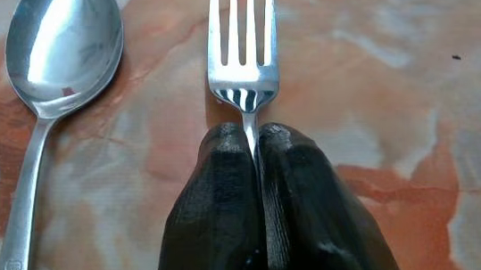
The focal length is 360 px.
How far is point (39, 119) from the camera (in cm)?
11.4
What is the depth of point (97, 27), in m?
0.12
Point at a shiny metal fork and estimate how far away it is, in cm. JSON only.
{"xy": [247, 86], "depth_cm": 12.9}
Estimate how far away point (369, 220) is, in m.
0.07
